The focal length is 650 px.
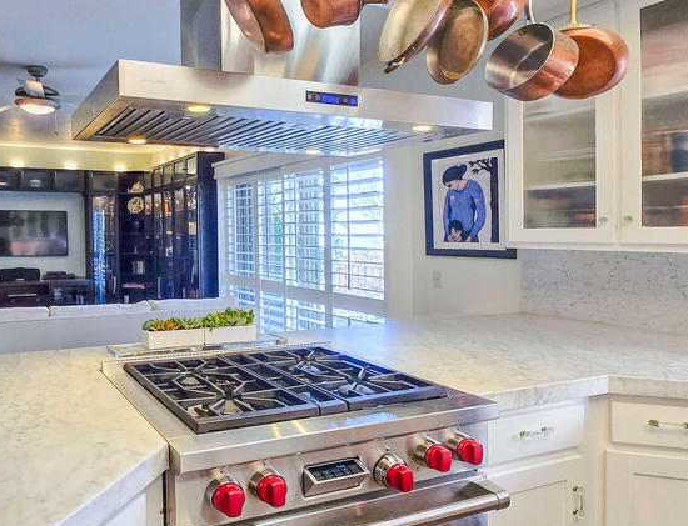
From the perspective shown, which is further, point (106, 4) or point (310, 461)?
point (106, 4)

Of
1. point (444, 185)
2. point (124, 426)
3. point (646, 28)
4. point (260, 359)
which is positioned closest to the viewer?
point (124, 426)

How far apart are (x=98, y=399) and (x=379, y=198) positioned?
2.89 metres

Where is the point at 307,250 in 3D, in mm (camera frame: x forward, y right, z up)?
(5180, -309, 88)

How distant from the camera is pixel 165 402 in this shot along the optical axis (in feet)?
4.82

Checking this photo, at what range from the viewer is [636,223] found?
252 cm

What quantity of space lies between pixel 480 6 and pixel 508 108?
118cm

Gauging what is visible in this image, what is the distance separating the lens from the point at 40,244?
808 cm

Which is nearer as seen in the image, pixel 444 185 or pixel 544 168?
pixel 544 168

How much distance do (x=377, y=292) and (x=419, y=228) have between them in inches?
22.8

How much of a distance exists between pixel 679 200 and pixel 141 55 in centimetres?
307

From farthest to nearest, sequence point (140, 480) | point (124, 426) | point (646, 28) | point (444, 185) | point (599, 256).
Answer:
point (444, 185) > point (599, 256) > point (646, 28) > point (124, 426) > point (140, 480)

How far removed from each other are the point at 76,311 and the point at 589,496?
285 centimetres

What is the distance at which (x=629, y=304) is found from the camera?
2.92m

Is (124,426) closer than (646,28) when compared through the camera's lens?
Yes

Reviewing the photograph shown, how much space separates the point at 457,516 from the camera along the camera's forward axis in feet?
5.04

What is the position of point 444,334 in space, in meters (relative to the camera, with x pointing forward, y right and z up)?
(2.63, 0.38, -0.29)

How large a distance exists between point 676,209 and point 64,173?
24.4 feet

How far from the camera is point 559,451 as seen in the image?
1.91 m

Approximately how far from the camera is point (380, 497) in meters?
1.47

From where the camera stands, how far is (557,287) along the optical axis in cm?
319

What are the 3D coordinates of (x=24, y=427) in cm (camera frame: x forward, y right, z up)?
(128, -68, -35)

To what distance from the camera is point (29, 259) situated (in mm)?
8009
